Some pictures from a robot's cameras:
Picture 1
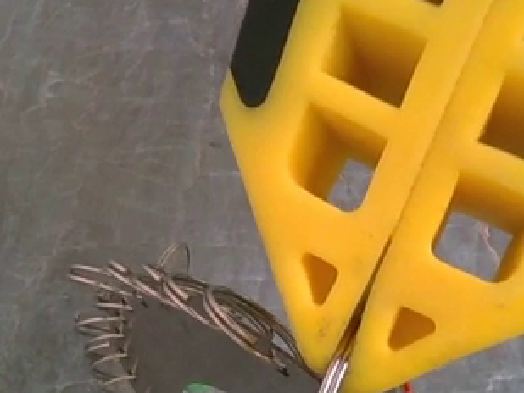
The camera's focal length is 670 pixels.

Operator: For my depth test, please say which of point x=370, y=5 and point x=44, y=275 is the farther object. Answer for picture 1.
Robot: point x=44, y=275
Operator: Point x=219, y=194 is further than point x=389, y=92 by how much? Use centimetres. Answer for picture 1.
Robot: 26
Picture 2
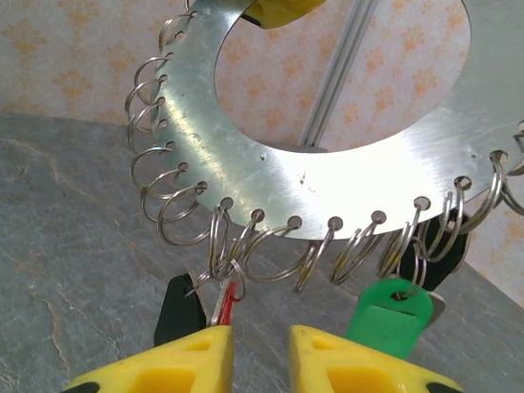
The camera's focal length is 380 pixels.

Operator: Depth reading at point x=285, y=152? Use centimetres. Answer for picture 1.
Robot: 8
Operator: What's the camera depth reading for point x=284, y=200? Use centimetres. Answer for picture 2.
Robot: 11
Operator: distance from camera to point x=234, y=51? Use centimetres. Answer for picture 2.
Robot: 75
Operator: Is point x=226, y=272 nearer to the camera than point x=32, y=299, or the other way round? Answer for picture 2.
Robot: point x=226, y=272
